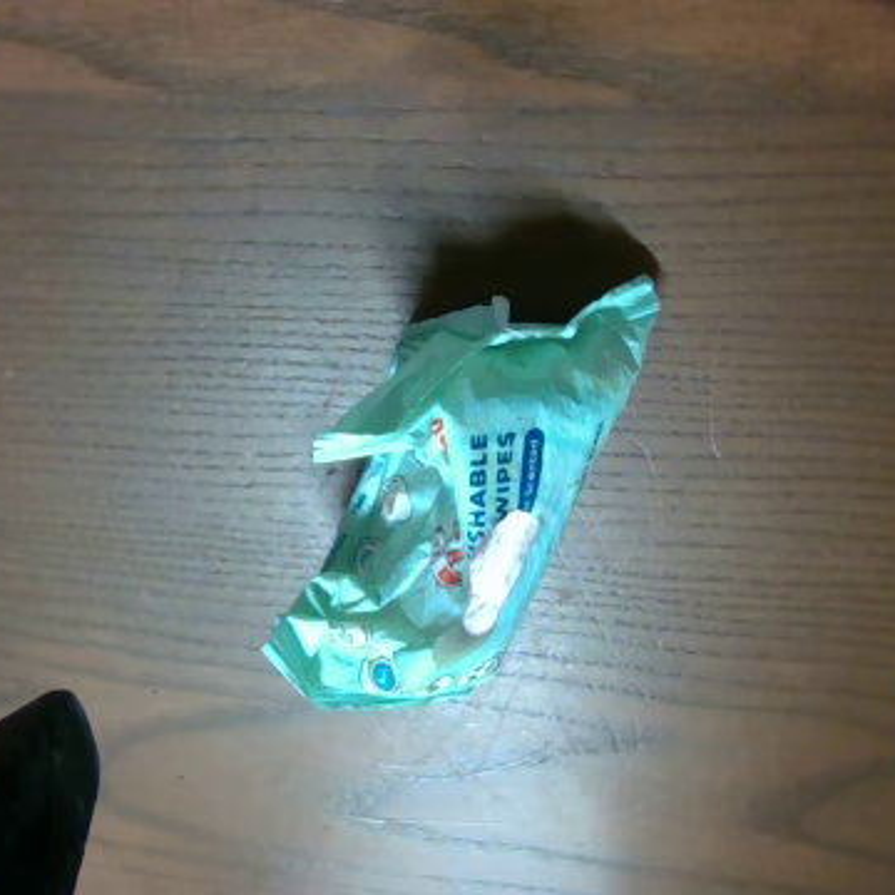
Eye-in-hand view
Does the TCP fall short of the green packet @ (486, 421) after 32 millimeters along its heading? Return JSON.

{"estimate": true}

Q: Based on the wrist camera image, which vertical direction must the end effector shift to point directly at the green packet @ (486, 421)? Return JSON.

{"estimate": "up"}

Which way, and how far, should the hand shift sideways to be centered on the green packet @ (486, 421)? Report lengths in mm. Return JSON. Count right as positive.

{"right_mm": 2}

